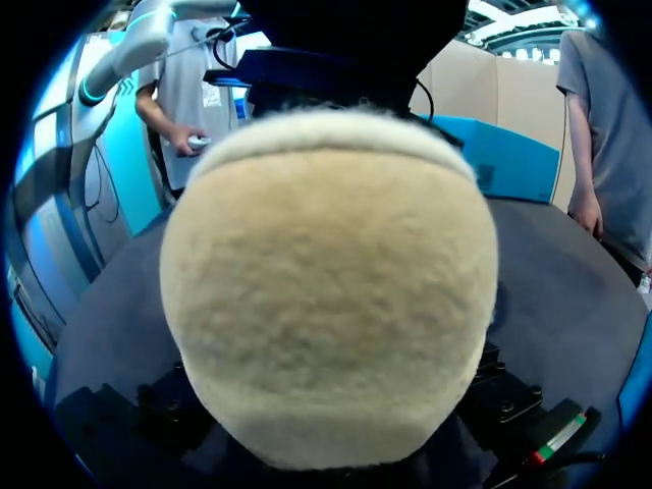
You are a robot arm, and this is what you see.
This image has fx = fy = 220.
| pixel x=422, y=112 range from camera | 156 centimeters |
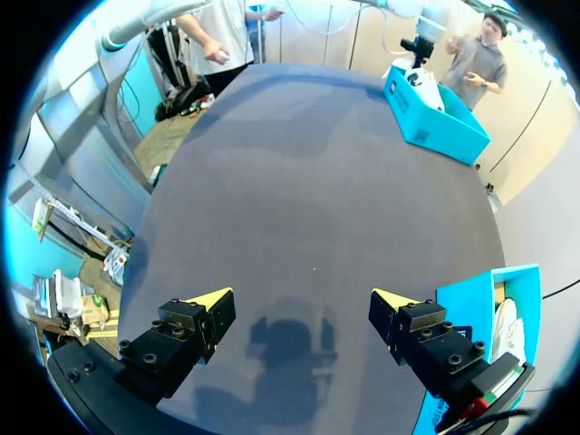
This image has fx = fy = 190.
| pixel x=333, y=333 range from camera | 26 centimeters |
